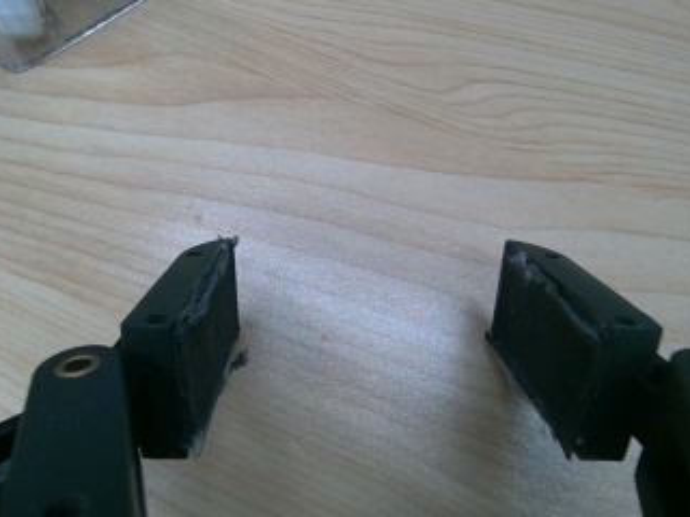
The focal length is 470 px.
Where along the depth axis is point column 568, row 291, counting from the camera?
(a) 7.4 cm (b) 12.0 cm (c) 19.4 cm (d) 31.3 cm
(a) 7.4 cm
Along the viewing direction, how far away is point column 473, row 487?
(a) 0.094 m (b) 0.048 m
(a) 0.094 m
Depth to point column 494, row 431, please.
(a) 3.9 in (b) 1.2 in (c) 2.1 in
(a) 3.9 in
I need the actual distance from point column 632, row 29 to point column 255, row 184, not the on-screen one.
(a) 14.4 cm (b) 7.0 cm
(a) 14.4 cm
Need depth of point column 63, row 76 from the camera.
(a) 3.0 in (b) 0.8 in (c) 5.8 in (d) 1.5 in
(c) 5.8 in
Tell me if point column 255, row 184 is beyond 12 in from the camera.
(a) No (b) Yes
(a) No
